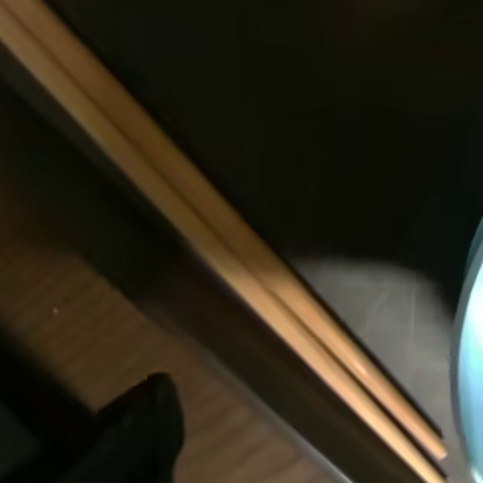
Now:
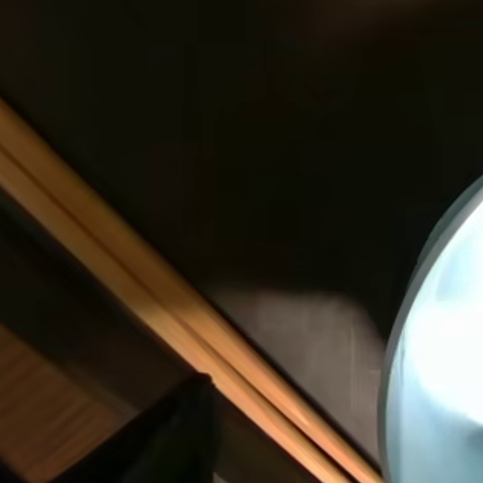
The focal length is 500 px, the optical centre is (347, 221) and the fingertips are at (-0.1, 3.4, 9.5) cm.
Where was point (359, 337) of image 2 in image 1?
[418, 298]
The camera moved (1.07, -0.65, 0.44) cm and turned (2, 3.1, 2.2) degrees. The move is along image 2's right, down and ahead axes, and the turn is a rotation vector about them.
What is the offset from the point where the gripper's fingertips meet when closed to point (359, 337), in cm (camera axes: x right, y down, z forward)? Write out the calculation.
Same point in image 1: (418, 298)
Lens distortion: small
Corrected for the turn = (418, 298) rotated by (-2, -3.1, -2.2) degrees = (394, 313)
Shift in x = 394 - 359 = 35 px
Pixels from centre = 394 - 347 = 47 px
Depth = (focal length * move right - pixels from centre * move ahead) / shift = (500 * 1.07 - 47 * 0.44) / 35 = (535 - 20.68) / 35 = 514.32 / 35 = 14.7 cm
Right of the camera = (x - centre x) * depth / focal length = (359 - 347) * 14.7 / 500 = 0.4 cm
Down from the camera = (y - centre y) * depth / focal length = (337 - 221) * 14.7 / 500 = 3.4 cm
From the fingertips = (right, down, depth) - fingertips = (0.4, 3.4, 14.7) - (-0.1, 3.4, 9.5) = (0.5, 0.0, 5.2) cm
Between the fingers? no
